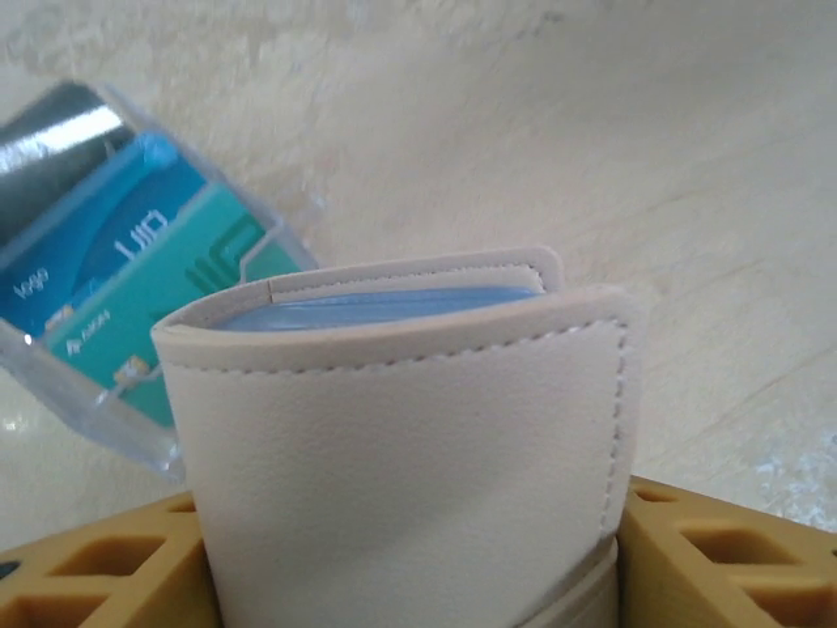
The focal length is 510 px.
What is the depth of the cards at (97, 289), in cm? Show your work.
Actual span ≈ 10.8 cm
Edges: (31, 392), (189, 148)
Apparent span = √((189 - 31)² + (392 - 148)²) = 291 px
Distance from the camera = focal length × actual span / apparent span = 510 × 10.8 / 291 = 18.9 cm
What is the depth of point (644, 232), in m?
0.238
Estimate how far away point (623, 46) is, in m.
0.288
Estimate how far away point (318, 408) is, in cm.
5.1
